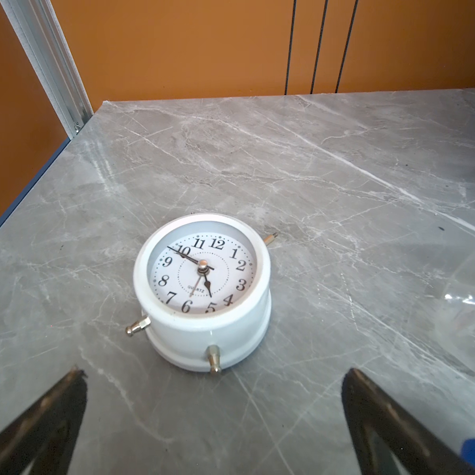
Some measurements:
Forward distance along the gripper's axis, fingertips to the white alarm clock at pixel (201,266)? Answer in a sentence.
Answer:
In the pointing direction, the distance still to close between the jaws and the white alarm clock at pixel (201,266) is 3.0 inches.
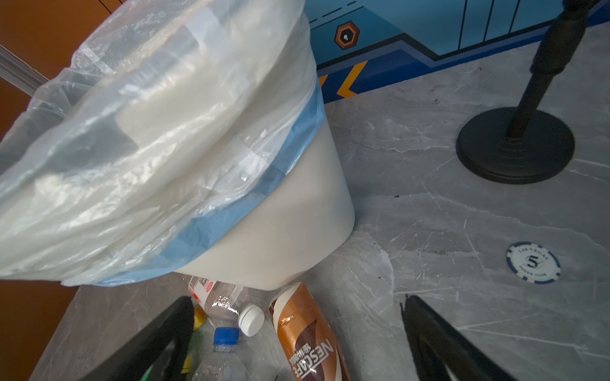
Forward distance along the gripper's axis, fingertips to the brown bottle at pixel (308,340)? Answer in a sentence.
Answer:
In the pointing direction, the distance still to close between the jaws and the brown bottle at pixel (308,340) is 2.8 inches.
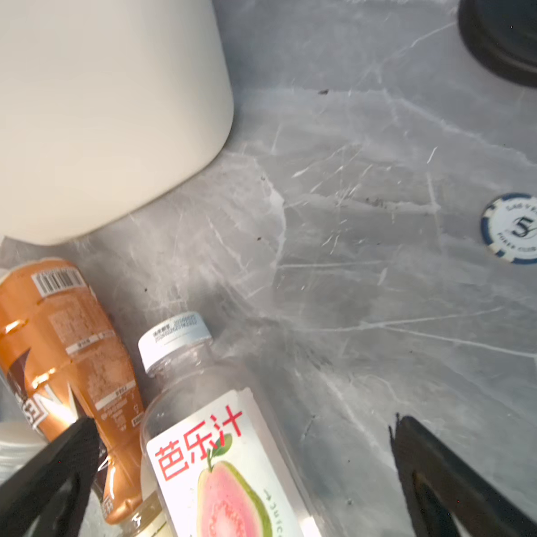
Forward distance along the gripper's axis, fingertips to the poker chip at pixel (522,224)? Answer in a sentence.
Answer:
In the pointing direction, the distance still to close between the jaws and the poker chip at pixel (522,224) is 4.0 inches.
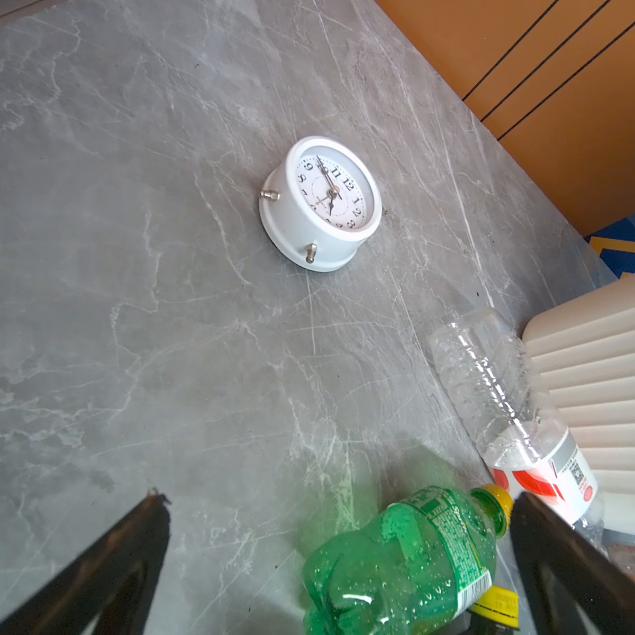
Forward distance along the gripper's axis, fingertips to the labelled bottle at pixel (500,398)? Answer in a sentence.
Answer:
In the pointing direction, the distance still to close between the jaws and the labelled bottle at pixel (500,398) is 6.0 inches.
